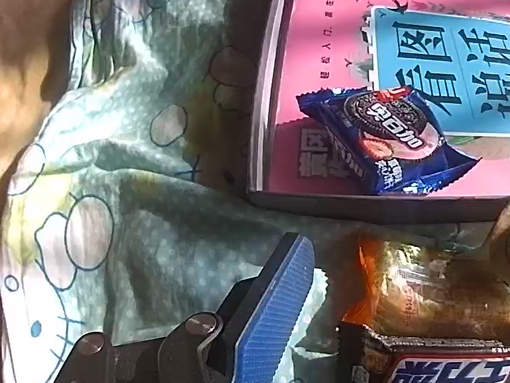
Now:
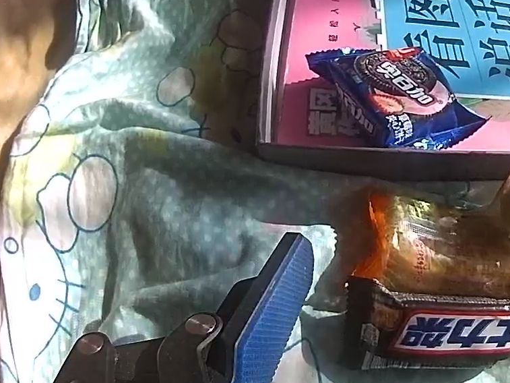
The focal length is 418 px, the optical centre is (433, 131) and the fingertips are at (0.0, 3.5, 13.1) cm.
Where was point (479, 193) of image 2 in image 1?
[469, 234]
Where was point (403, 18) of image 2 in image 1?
[395, 53]
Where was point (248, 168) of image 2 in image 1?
[241, 213]
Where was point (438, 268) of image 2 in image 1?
[426, 312]
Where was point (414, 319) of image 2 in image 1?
[403, 363]
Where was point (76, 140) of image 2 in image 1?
[72, 180]
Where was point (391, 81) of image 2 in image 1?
[380, 124]
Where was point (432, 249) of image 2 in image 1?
[421, 294]
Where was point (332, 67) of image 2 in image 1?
[322, 110]
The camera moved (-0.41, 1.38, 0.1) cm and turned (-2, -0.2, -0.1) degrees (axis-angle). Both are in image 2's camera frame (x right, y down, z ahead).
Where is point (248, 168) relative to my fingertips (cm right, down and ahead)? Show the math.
Match in image 1: (241, 213)
Lens distortion: too large to triangulate
Estimated depth ≈ 16.5 cm
Right of the camera ≈ -7.9 cm
Down from the camera ≈ 1.6 cm
Offset = (right, down, depth) - fingertips = (-7.9, 1.6, 16.5) - (0.0, 3.5, 13.1) = (-7.9, -1.9, 3.4) cm
Is that point where the fingertips would close? no
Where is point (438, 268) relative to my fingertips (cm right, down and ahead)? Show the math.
Match in image 1: (426, 312)
Lens distortion: too large to triangulate
Estimated depth ≈ 16.1 cm
Right of the camera ≈ 0.2 cm
Down from the camera ≈ 5.5 cm
Offset = (right, down, depth) - fingertips = (0.2, 5.5, 16.1) - (0.0, 3.5, 13.1) = (0.2, 2.0, 3.0) cm
Is that point where the fingertips would close? no
